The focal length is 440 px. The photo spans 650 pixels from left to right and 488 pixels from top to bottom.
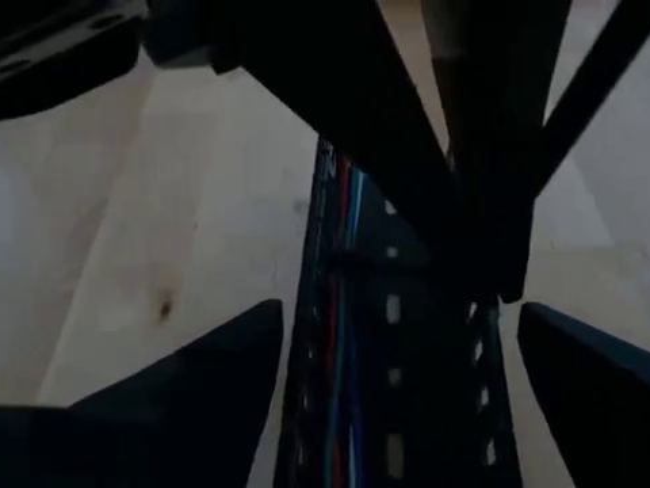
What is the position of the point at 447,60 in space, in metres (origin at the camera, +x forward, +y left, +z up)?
(0.079, -0.023, 0.034)

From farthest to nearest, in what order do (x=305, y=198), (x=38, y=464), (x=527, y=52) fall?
(x=305, y=198) > (x=527, y=52) > (x=38, y=464)

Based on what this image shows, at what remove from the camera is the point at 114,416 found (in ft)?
0.162

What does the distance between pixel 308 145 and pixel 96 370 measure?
0.430 ft

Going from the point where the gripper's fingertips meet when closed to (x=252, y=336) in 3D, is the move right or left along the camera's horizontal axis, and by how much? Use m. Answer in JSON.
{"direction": "left", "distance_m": 0.033}

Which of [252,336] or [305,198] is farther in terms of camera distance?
[305,198]

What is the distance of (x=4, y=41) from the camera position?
2.75 inches

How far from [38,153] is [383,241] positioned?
20.5cm

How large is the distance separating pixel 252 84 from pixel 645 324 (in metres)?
0.224

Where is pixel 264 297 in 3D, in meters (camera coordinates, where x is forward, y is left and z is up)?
(0.169, 0.022, -0.020)

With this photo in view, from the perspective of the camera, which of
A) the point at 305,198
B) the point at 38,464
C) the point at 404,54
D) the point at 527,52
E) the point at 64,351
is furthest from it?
the point at 404,54

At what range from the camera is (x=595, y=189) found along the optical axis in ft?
0.607

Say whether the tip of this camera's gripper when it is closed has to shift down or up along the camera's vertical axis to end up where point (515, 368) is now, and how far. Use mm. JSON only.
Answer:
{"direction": "down", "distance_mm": 23}

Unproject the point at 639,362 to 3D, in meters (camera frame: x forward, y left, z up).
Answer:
(0.069, -0.053, -0.020)

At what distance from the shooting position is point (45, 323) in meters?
0.172

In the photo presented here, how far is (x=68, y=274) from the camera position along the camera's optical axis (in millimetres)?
185

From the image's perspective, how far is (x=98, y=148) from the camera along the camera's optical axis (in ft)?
0.762

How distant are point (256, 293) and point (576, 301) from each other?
0.120 metres

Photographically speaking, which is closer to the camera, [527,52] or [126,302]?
[527,52]

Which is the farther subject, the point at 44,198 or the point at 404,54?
the point at 404,54

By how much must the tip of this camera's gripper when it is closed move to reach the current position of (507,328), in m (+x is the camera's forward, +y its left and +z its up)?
(0.045, -0.046, -0.011)

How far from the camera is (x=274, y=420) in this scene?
0.144m

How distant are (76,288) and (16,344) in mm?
27

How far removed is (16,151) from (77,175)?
0.146 ft

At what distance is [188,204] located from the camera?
20.2 centimetres

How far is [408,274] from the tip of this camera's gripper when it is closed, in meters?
0.012

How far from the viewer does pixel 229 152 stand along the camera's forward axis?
221 mm
